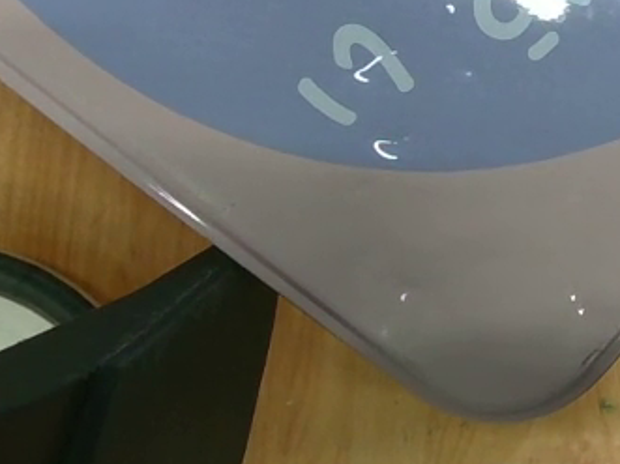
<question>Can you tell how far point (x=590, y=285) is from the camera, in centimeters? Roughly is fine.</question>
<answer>11 cm</answer>
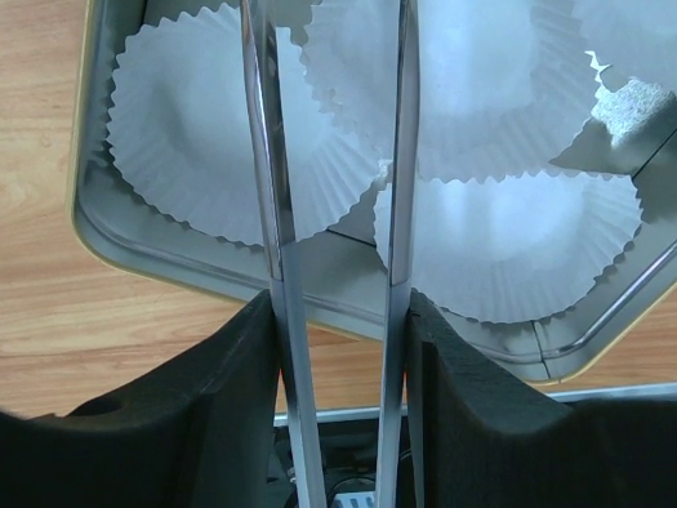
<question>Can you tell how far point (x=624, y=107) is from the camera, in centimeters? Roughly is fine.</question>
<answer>19 cm</answer>
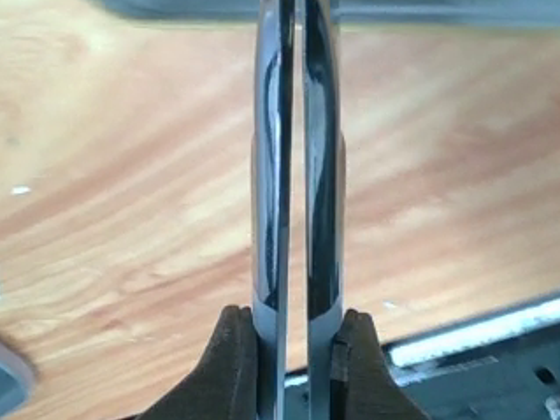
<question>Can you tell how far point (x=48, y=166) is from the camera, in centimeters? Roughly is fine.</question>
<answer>32 cm</answer>
